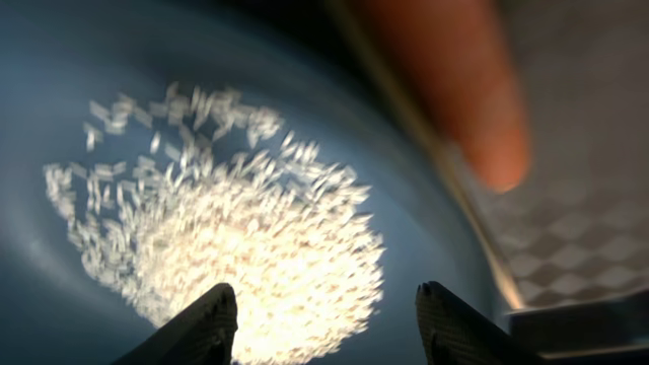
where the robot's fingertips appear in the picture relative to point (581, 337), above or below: above
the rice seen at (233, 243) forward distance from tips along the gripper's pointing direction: 37 millimeters
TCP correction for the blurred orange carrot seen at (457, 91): right: 41 millimeters, then up: 53 millimeters
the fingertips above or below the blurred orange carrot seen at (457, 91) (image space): below
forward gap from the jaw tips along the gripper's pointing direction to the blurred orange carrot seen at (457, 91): 32 millimeters
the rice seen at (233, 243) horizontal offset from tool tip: left: 37 millimeters
